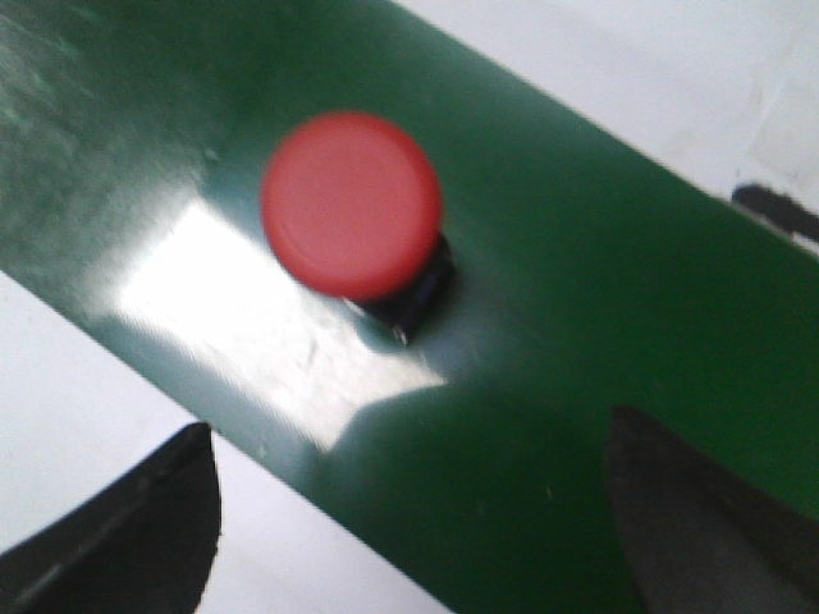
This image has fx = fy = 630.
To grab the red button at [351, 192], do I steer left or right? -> left
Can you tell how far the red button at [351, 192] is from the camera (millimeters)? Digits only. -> 110
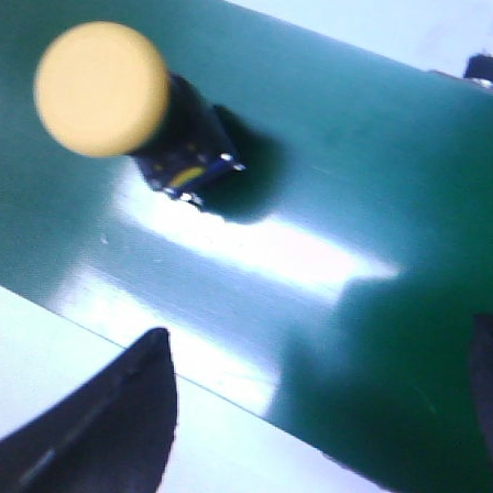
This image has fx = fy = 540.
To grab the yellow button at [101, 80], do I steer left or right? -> left
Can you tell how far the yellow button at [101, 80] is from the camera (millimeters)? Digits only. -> 140
